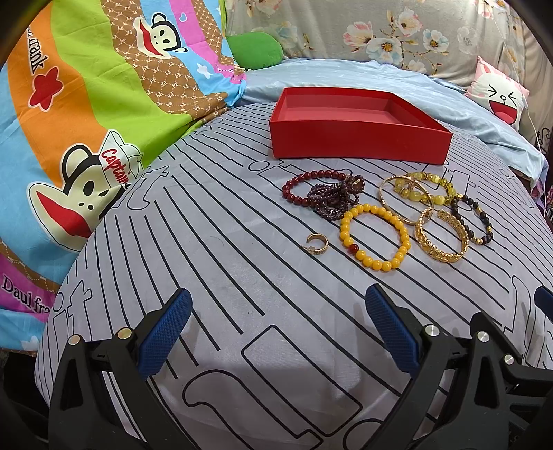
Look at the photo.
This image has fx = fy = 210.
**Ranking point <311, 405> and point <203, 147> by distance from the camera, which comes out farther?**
point <203, 147>

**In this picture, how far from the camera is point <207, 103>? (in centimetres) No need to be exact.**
40

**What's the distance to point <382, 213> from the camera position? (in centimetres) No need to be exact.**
17

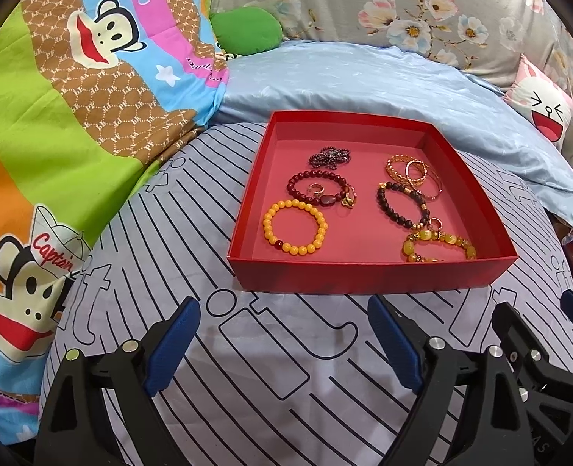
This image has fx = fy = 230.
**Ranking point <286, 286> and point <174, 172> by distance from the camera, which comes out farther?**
point <174, 172>

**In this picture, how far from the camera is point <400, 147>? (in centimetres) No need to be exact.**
31

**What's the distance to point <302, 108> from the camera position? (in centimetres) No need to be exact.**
39

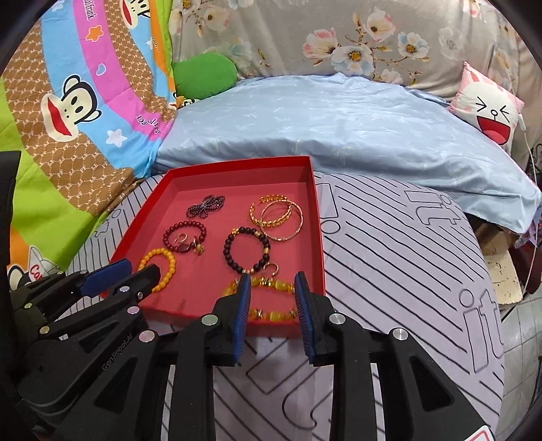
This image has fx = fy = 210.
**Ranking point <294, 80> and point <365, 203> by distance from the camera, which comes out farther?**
point <294, 80>

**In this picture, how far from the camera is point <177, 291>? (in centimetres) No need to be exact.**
22

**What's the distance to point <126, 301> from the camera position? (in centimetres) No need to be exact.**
9

